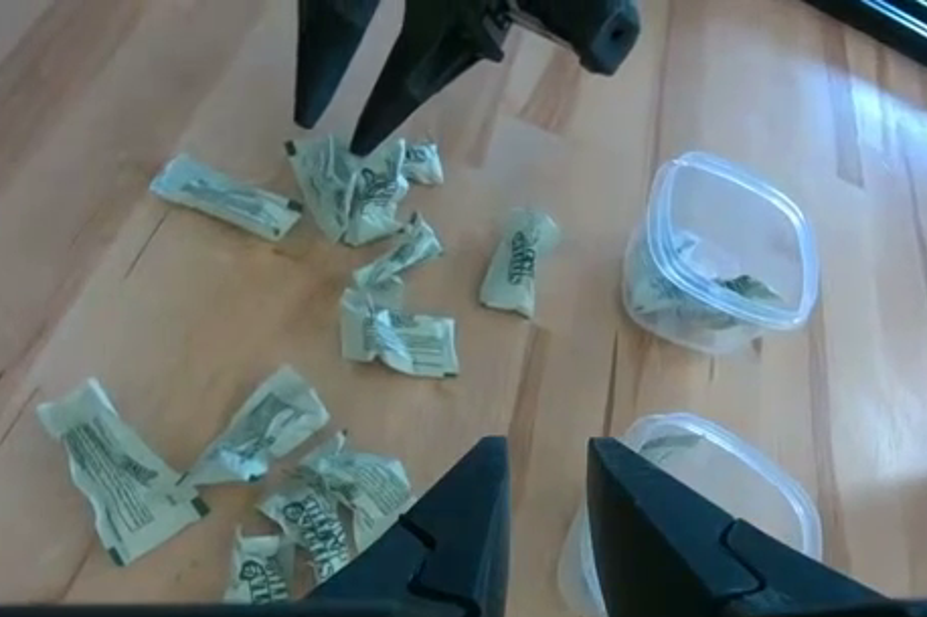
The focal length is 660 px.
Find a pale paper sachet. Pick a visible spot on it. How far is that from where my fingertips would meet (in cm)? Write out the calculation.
Where the fingertips would meet: pixel (565, 473), depth: about 10.9 cm
Pale paper sachet: pixel (146, 506), depth: about 22.1 cm
Ahead = object depth - fingertip depth = 22.1 - 10.9 = 11.2 cm
Right of the fingertips: about -13.0 cm
Down from the fingertips: about 3.1 cm
Straight-line distance = sqrt(ahead^2 + right^2 + down^2) = sqrt(11.2^2 + (-13.0)^2 + 3.1^2) = 17.4 cm
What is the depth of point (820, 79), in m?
0.505
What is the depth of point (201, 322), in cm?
25.9
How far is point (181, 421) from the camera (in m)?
0.241
